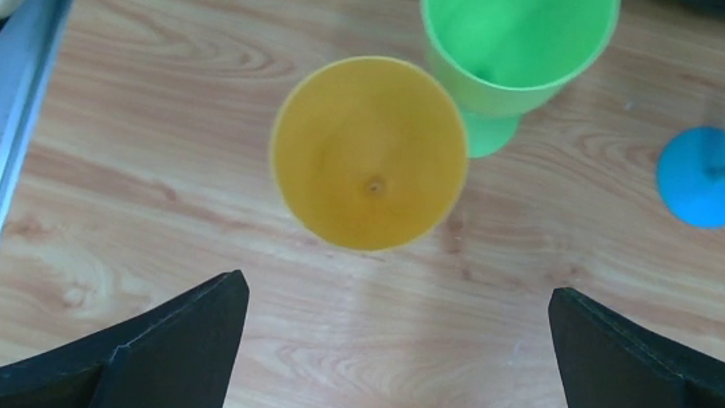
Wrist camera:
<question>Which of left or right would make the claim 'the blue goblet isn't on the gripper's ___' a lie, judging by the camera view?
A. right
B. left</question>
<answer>A</answer>
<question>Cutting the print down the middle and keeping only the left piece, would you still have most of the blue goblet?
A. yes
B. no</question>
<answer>B</answer>
